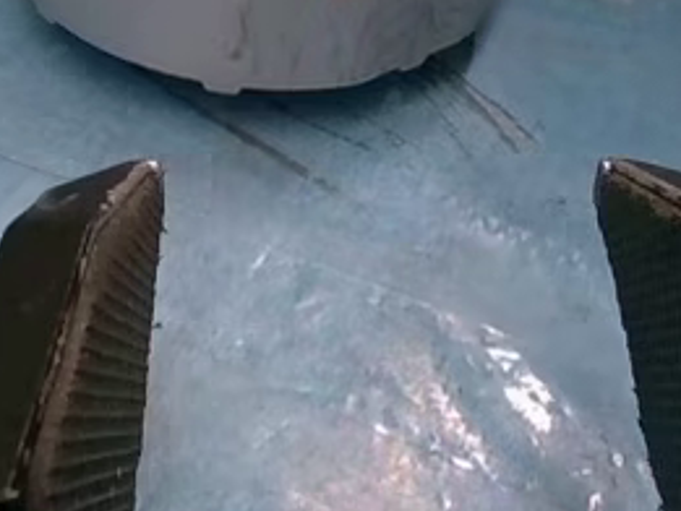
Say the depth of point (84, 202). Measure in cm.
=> Point (84, 202) sits about 9.1 cm away.
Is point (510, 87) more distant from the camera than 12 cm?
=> Yes.
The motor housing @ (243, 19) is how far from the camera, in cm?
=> The camera is 15.3 cm from the motor housing @ (243, 19).
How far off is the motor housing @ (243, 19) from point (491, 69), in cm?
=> That's roughly 5.9 cm.
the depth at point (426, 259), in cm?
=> Approximately 15.4 cm.
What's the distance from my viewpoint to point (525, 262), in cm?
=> Around 15.7 cm.
